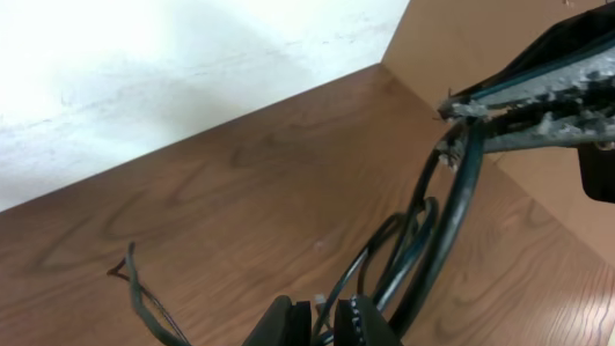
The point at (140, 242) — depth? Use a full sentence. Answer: The distance from the camera to the point at (140, 242) is 57.1 centimeters.
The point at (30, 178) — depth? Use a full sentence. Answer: The distance from the camera to the point at (30, 178) is 53.8 centimeters.
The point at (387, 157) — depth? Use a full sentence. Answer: The distance from the camera to the point at (387, 157) is 82.8 centimeters.
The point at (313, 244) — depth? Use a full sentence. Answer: The distance from the camera to the point at (313, 244) is 64.8 centimeters.
